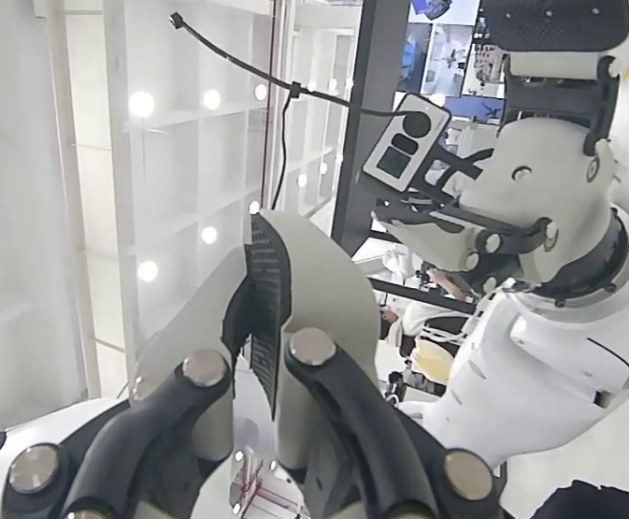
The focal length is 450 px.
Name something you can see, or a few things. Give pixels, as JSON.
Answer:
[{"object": "strap", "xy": [233, 58]}]

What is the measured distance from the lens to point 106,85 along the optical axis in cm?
252.5

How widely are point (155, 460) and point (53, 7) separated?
3106 millimetres

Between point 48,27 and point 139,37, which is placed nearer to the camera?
point 48,27

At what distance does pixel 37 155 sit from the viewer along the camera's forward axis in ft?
8.919

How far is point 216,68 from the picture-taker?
12.857 ft

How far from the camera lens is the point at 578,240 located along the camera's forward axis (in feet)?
0.731

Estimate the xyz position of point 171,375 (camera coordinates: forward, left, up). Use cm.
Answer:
(8.3, 2.7, -2.2)

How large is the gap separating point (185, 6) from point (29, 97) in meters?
1.495

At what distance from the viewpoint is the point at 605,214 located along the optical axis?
0.221 meters

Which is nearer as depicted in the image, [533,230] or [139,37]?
[533,230]

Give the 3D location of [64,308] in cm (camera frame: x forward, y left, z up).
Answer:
(322.3, 189.0, -40.0)

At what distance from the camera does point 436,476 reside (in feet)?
0.244

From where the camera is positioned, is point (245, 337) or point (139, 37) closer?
point (245, 337)

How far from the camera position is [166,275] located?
402.5 centimetres

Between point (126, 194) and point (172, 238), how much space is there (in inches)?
42.23

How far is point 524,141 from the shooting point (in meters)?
0.207

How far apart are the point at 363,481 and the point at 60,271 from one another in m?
3.571
